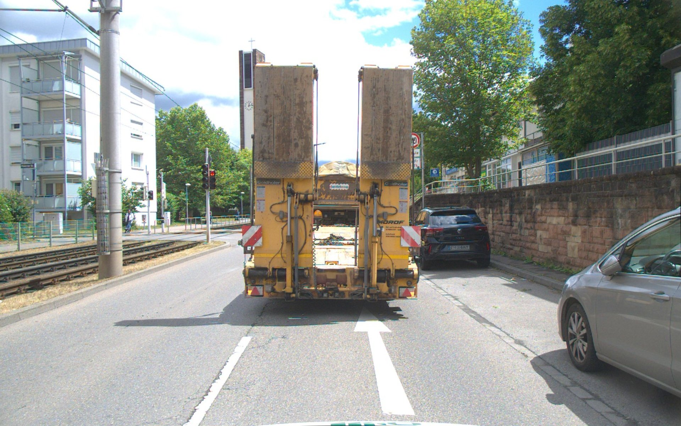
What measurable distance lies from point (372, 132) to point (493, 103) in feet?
59.4

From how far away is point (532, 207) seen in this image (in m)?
14.2

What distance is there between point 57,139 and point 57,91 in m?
3.40

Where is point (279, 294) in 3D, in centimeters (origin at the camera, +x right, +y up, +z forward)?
(-97, -118, 840)

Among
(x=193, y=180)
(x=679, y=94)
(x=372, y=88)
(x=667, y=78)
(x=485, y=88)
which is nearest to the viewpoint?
(x=372, y=88)

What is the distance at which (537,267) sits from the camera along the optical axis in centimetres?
1324

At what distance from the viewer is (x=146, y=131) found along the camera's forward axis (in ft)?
173

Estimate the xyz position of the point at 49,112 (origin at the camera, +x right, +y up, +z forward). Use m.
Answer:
(-23.41, 7.33, 45.17)

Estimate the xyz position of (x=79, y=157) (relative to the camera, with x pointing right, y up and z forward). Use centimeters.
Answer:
(-2034, 379, 4371)

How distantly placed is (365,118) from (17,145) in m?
46.4

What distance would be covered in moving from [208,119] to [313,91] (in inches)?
2362

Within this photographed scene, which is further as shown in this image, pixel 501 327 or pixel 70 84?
pixel 70 84

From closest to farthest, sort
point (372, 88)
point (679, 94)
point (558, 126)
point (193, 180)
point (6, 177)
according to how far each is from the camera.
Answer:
point (372, 88) → point (679, 94) → point (558, 126) → point (6, 177) → point (193, 180)

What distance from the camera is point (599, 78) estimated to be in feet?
49.5

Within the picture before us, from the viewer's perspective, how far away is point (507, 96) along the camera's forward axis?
27.0 metres

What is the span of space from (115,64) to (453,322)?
958cm

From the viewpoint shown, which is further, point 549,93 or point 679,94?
point 549,93

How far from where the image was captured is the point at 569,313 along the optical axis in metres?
5.92

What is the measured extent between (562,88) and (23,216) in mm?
25240

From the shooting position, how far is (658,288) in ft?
14.1

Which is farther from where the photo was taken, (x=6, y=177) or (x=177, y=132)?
(x=177, y=132)

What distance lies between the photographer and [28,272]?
15.1 meters

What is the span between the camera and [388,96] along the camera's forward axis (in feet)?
26.7
